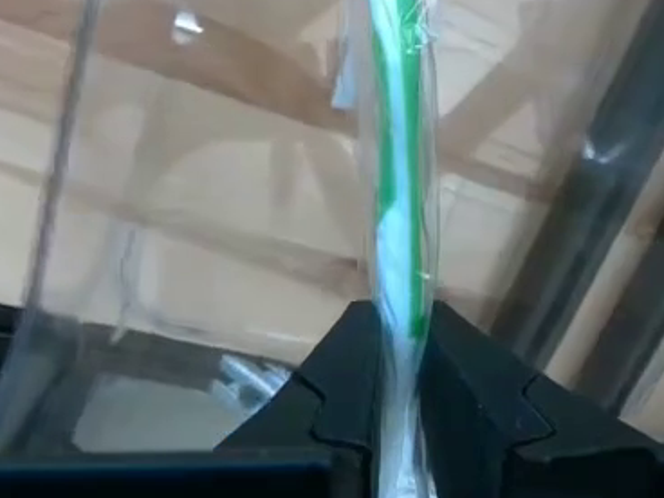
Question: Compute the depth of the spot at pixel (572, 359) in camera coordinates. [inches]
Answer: 10.6

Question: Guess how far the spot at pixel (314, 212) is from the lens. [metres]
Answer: 0.218

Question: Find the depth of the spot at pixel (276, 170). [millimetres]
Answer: 210

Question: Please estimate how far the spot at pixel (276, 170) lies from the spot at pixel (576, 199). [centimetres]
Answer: 12.3

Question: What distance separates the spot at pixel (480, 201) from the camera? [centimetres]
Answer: 22.9

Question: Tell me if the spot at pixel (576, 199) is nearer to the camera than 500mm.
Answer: yes

